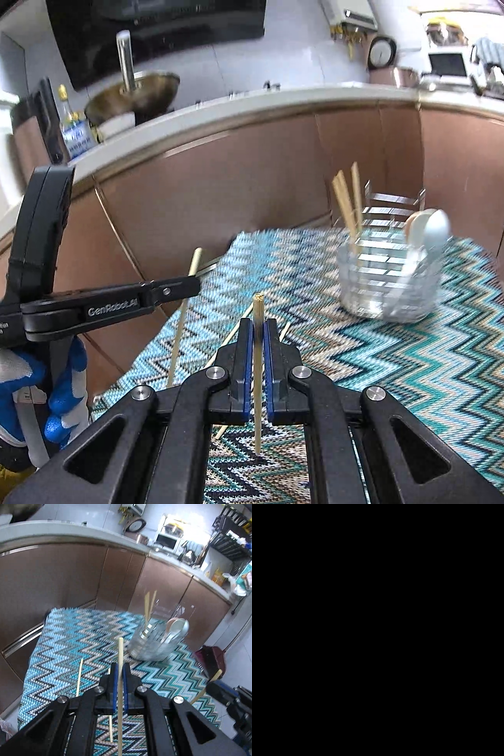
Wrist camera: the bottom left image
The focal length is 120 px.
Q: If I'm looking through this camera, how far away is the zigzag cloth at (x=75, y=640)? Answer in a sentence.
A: The range from the camera to the zigzag cloth at (x=75, y=640) is 34.3cm.
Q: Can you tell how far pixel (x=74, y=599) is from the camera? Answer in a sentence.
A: The distance from the camera to pixel (x=74, y=599) is 49.9cm.
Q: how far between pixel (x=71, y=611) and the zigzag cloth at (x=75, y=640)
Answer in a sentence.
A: Measured in 3D, the distance from pixel (x=71, y=611) to the zigzag cloth at (x=75, y=640) is 15.2cm.
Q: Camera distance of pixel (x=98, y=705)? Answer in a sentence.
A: The distance between the lens and pixel (x=98, y=705) is 6.7cm.
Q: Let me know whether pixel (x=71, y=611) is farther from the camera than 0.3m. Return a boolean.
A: true
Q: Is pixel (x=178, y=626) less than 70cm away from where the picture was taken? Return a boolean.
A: true
